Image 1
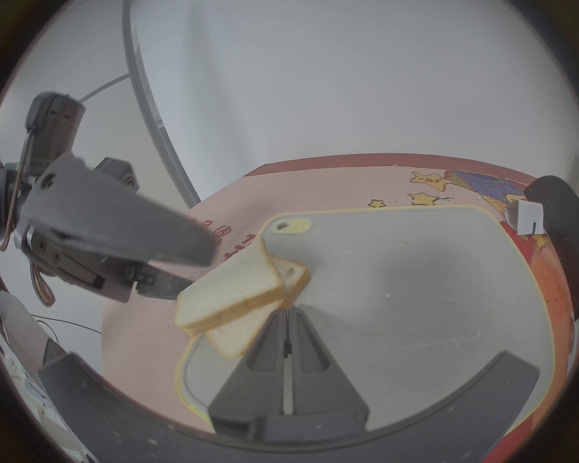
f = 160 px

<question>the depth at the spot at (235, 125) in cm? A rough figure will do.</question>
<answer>Close to 52 centimetres.</answer>
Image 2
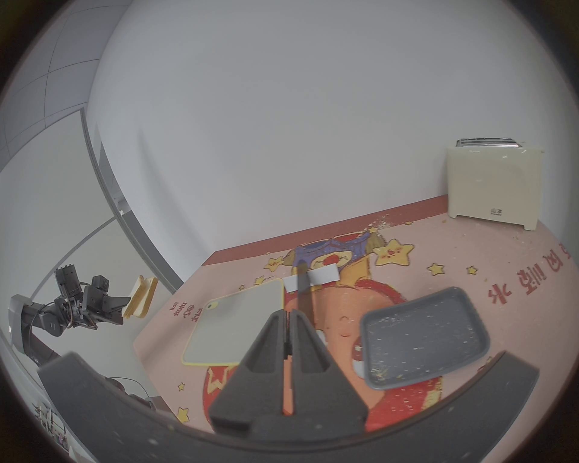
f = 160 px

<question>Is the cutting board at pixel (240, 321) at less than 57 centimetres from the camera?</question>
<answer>yep</answer>
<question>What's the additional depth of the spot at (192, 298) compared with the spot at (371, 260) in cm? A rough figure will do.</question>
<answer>I'd say 18 centimetres.</answer>
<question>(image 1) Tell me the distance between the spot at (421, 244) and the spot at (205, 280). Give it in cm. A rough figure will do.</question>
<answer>That's roughly 17 centimetres.</answer>
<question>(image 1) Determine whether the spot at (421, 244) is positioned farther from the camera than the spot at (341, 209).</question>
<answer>nope</answer>
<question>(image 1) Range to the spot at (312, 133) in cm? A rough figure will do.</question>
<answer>39 centimetres or so.</answer>
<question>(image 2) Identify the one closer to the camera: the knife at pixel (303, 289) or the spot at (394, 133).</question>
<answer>Going with the knife at pixel (303, 289).</answer>
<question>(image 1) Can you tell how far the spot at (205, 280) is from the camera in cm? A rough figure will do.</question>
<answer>Its depth is about 10 centimetres.</answer>
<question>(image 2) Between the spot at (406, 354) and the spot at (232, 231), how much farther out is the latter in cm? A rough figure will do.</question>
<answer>I'd say 57 centimetres.</answer>
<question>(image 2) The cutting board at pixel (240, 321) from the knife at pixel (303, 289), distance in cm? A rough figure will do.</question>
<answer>Looks like 16 centimetres.</answer>
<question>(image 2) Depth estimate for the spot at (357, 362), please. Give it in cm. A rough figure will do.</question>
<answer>It's about 15 centimetres away.</answer>
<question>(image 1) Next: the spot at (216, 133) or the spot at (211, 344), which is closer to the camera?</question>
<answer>The spot at (211, 344) is nearer the lens.</answer>
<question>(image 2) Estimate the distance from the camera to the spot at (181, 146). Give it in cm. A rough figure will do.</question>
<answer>54 centimetres, roughly.</answer>
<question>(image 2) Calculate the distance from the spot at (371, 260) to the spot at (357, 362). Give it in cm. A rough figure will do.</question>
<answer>Best guess: 20 centimetres.</answer>
